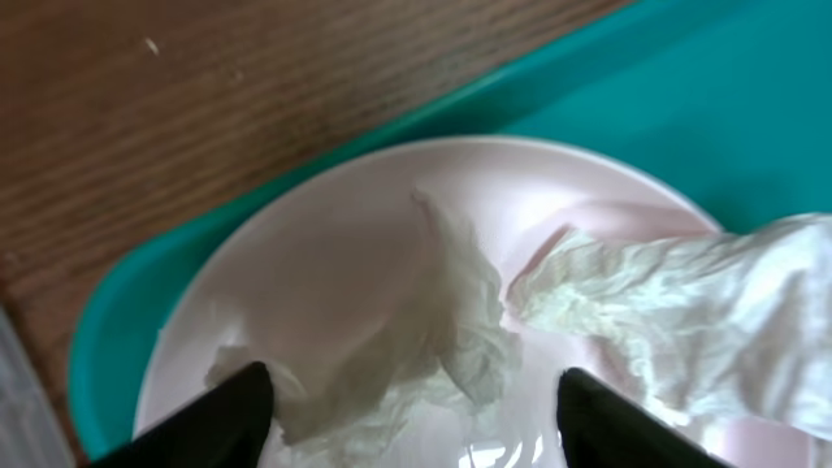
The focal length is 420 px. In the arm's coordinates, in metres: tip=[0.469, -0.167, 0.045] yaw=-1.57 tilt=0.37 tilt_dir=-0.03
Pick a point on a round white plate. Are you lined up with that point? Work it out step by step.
Round white plate: at (310, 268)
Spot straight below the gripper: (413, 354)
Gap right in the picture ≈ -0.030 m
Gap up in the picture ≈ 0.021 m
Picture right, in the arm's axes = (cos(yaw), sin(yaw)) = (cos(-1.57), sin(-1.57)) = (0.001, -1.000)
Picture up, in the arm's axes = (-sin(yaw), cos(yaw)) = (1.000, 0.001)
Move = gap right × picture right + gap up × picture up = -0.030 × (0.001, -1.000) + 0.021 × (1.000, 0.001) = (0.021, 0.030) m
Target = tip + move = (0.469, -0.167) + (0.021, 0.030) = (0.490, -0.137) m
Length of the move = √(0.021² + 0.030²) = 0.037 m
Lined up (within 0.02 m)? 0.037 ≥ 0.02, so no
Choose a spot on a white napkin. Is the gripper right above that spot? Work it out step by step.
White napkin: at (709, 306)
Spot straight below the gripper: (413, 354)
Gap right in the picture ≈ 0.068 m
Gap up in the picture ≈ 0.018 m
Picture right, in the arm's axes = (cos(yaw), sin(yaw)) = (cos(-1.57), sin(-1.57)) = (0.001, -1.000)
Picture up, in the arm's axes = (-sin(yaw), cos(yaw)) = (1.000, 0.001)
Move = gap right × picture right + gap up × picture up = 0.068 × (0.001, -1.000) + 0.018 × (1.000, 0.001) = (0.018, -0.068) m
Target = tip + move = (0.469, -0.167) + (0.018, -0.068) = (0.487, -0.235) m
Length of the move = √(0.018² + (-0.068)²) = 0.070 m
Lined up (within 0.02 m)? 0.070 ≥ 0.02, so no
